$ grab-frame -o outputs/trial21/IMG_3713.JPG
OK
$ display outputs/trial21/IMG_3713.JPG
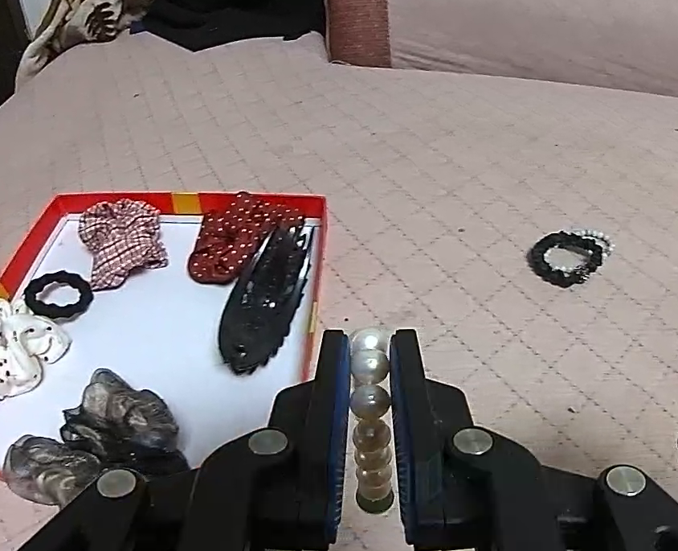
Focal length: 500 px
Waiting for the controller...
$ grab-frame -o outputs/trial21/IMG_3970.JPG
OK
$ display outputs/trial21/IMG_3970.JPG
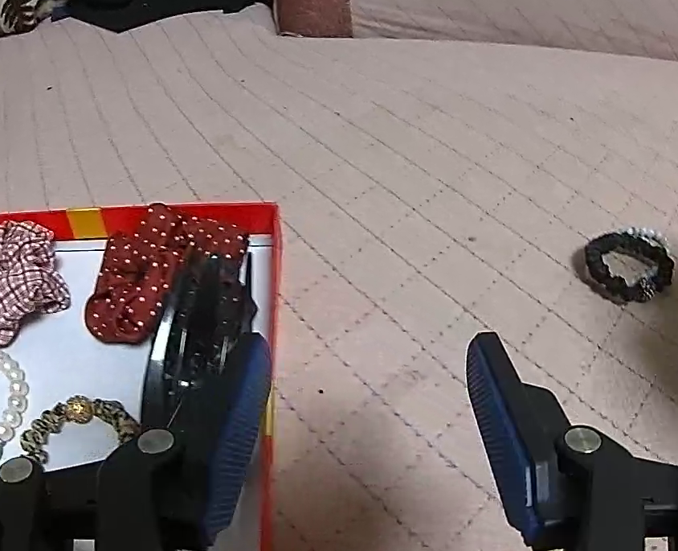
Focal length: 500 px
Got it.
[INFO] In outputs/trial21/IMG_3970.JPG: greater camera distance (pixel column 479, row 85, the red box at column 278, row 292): Pixel column 479, row 85.
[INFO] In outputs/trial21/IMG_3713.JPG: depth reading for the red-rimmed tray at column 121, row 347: 323 millimeters.
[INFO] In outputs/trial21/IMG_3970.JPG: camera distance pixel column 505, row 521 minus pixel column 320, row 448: -30 millimeters.
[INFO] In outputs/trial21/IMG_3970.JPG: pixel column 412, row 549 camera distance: 169 millimeters.
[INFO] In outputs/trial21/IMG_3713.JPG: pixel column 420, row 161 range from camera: 468 millimeters.
